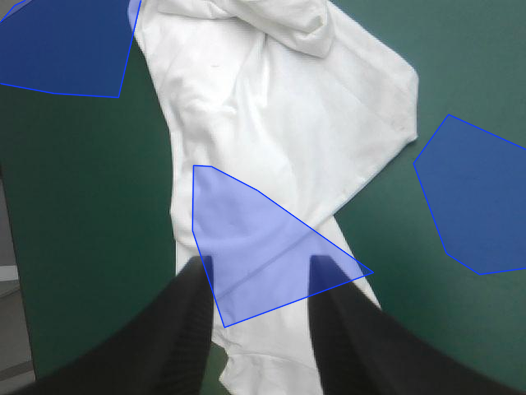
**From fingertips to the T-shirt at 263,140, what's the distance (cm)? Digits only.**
28.5

